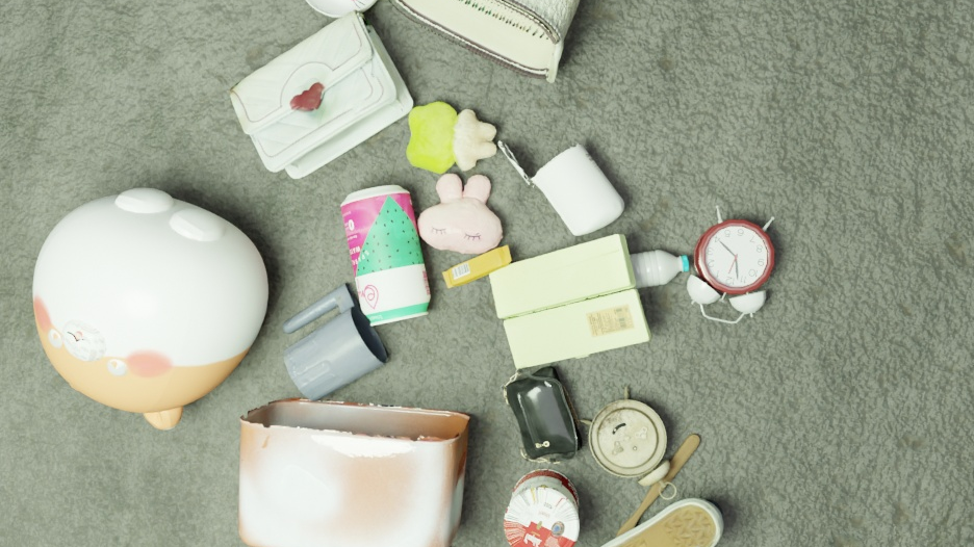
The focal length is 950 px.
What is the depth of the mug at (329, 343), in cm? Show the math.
Edges: (287, 370), (369, 321)
Physical size ≈ 12.2 cm
Size in the image = √((369 − 287)² + (370 − 321)²) = 96 px
Depth = focal length × physical size / size in the image = 950 × 12.2 / 96 = 120.7 cm
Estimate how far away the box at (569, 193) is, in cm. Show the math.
Edges: (501, 140), (585, 235)
Physical size ≈ 15.7 cm
Size in the image = √((585 − 501)² + (235 − 140)²) = 127 px
Depth = focal length × physical size / size in the image = 950 × 15.7 / 127 = 117.4 cm
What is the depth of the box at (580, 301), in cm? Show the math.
Edges: (497, 316), (636, 281)
Physical size ≈ 17.5 cm
Size in the image = √((636 − 497)² + (316 − 281)²) = 143 px
Depth = focal length × physical size / size in the image = 950 × 17.5 / 143 = 116.3 cm
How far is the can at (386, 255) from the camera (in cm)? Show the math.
Edges: (372, 187), (397, 321)
Physical size ≈ 17.2 cm
Size in the image = √((397 − 372)² + (321 − 187)²) = 136 px
Depth = focal length × physical size / size in the image = 950 × 17.2 / 136 = 120.1 cm
